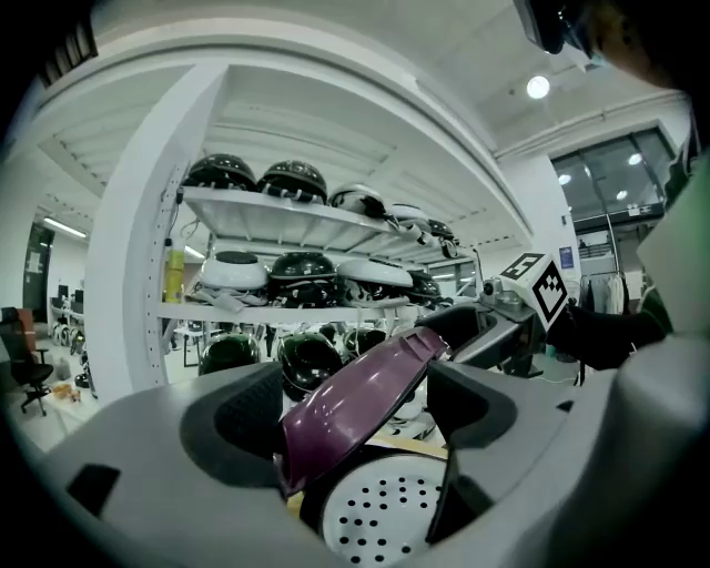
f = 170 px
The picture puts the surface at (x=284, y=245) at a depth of 43.0 inches.
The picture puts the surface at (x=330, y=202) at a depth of 33.1 inches.
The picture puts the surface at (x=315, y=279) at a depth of 24.1 inches.
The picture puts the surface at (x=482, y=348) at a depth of 5.1 inches.
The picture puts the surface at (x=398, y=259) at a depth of 62.6 inches.
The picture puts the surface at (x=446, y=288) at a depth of 197.8 inches.
